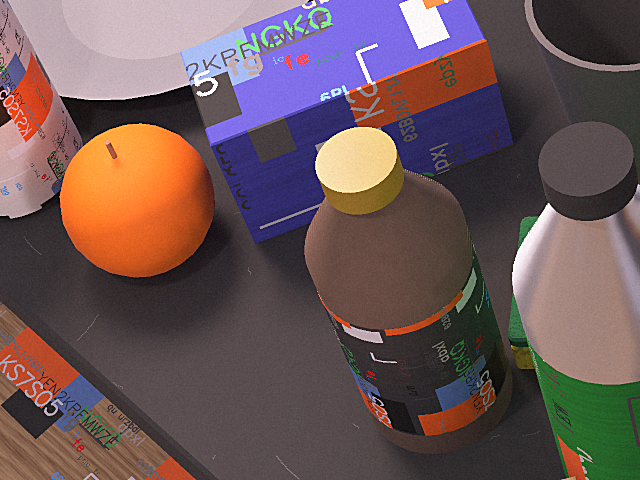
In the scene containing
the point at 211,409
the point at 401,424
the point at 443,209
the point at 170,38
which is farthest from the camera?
the point at 170,38

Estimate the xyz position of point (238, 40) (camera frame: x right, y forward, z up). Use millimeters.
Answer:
(-36, 852, 89)

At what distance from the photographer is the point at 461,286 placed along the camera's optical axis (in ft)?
2.35

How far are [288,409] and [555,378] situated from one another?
18.5 centimetres

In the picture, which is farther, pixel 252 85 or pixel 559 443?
pixel 252 85

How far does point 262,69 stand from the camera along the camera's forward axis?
0.84 m

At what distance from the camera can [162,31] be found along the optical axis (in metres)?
0.97

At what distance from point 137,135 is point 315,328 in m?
0.12

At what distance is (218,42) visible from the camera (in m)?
0.85

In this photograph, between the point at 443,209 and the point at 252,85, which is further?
the point at 252,85

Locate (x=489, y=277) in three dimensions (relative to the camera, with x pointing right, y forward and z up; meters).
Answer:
(0.074, 0.833, -0.016)

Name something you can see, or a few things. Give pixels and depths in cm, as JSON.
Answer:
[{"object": "bottle", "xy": [406, 297], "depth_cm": 70.1}]

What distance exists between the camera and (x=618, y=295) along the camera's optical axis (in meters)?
0.62

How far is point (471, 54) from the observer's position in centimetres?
82.1

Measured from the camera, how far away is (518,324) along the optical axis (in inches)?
30.94

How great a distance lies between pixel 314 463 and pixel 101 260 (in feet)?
0.45

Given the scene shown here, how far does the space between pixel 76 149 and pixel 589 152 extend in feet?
1.24

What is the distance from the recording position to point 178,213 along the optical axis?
838 mm
